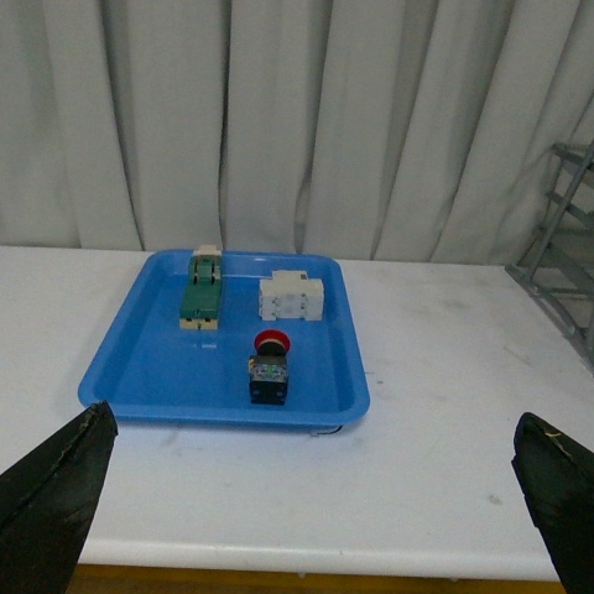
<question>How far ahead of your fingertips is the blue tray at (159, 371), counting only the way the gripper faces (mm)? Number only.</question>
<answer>333</answer>
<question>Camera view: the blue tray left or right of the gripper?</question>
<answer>left</answer>
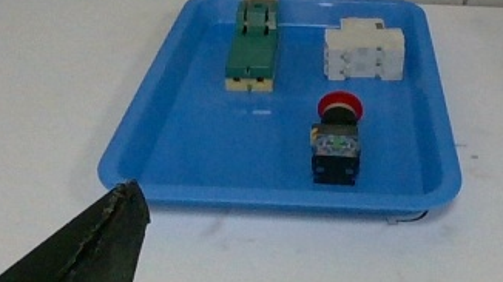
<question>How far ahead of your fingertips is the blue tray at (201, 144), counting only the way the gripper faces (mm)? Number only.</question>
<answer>333</answer>
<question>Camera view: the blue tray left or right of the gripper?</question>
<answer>left</answer>
